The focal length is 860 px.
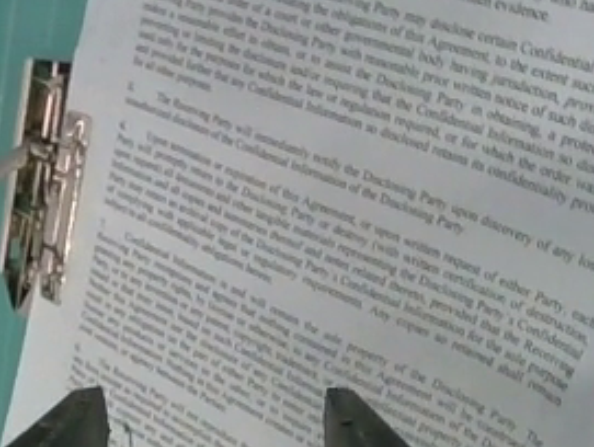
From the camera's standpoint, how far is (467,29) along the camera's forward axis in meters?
0.23

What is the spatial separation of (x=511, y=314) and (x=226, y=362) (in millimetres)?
93

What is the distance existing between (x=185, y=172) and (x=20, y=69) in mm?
83

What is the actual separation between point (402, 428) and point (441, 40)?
107mm

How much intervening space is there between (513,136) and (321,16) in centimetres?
6.4

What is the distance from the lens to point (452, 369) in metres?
0.24

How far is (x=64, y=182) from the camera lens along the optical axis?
0.30m

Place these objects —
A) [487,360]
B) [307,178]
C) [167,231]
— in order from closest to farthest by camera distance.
[487,360]
[307,178]
[167,231]

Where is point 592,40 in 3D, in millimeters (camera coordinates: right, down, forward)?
(69, -43, 211)

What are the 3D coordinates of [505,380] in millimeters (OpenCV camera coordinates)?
(55, 41, 227)

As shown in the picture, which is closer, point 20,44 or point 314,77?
point 314,77

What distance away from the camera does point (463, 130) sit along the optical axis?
0.751 ft

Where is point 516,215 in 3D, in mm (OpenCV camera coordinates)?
(55, -2, 222)

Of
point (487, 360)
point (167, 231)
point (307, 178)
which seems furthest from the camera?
point (167, 231)

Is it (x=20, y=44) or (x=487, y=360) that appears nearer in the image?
(x=487, y=360)

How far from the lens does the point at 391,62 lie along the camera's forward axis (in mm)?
237

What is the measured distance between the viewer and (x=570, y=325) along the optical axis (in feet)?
0.71

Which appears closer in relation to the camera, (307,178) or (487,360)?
(487,360)

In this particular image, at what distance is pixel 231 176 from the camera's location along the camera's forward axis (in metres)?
0.27

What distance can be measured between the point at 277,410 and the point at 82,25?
145 millimetres

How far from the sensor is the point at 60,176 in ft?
0.99

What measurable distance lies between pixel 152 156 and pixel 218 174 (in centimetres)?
2.7

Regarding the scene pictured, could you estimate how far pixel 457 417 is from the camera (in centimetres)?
23.6
